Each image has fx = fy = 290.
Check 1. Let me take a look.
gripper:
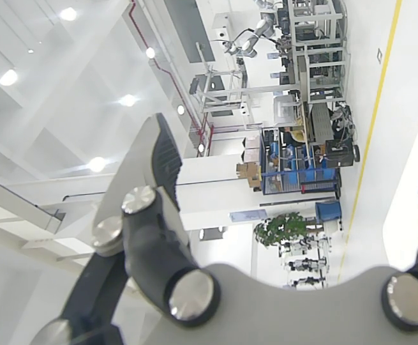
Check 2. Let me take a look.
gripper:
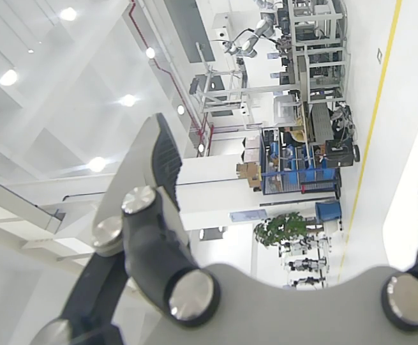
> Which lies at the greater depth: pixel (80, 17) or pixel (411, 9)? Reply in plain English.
Checking pixel (80, 17) against pixel (411, 9), the farther from the camera turns out to be pixel (80, 17).
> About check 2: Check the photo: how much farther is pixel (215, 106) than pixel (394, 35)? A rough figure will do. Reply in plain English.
How much farther pixel (215, 106) is than pixel (394, 35) from the camera: 3.3 m.
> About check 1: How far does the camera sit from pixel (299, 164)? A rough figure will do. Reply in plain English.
From where the picture was taken, pixel (299, 164) is about 5.2 m away.
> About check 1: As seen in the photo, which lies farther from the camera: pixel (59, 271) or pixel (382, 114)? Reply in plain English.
Between pixel (59, 271) and pixel (382, 114), the one lying at greater depth is pixel (59, 271).
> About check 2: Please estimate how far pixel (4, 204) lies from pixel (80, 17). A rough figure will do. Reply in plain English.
The distance separating pixel (4, 204) and pixel (80, 17) is roughly 2.9 m.
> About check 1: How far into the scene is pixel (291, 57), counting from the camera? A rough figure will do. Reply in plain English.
The distance between the lens and pixel (291, 57) is 3.8 m.
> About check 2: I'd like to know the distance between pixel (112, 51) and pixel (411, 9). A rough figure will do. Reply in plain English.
Measured in 3D, the distance from pixel (112, 51) to pixel (411, 9) is 5.3 m.
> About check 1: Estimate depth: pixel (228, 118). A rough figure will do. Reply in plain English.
Looking through the camera, pixel (228, 118) is about 6.6 m away.
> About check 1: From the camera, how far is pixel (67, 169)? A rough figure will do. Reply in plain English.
The camera sees pixel (67, 169) at a depth of 6.0 m.
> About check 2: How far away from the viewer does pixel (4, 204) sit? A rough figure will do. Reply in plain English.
In camera coordinates, pixel (4, 204) has a depth of 5.2 m.
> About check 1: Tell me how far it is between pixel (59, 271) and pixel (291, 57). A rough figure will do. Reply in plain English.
Pixel (291, 57) lies at a distance from pixel (59, 271) of about 5.5 m.
